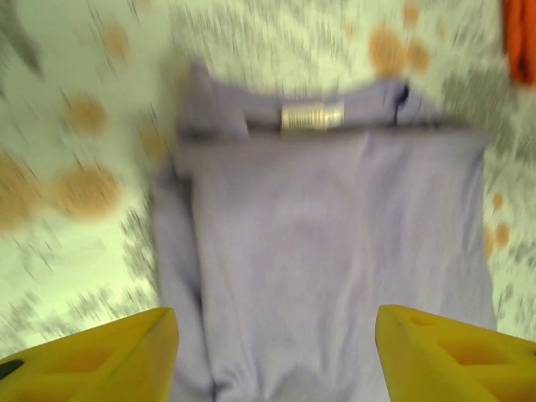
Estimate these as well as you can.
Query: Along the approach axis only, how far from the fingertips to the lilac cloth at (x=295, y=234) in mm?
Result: 101 mm.
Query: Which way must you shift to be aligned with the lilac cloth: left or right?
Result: Right.
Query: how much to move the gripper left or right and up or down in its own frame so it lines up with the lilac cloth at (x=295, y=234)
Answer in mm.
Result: 13 mm right, 33 mm down.
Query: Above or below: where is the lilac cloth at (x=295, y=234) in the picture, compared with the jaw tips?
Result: Above.
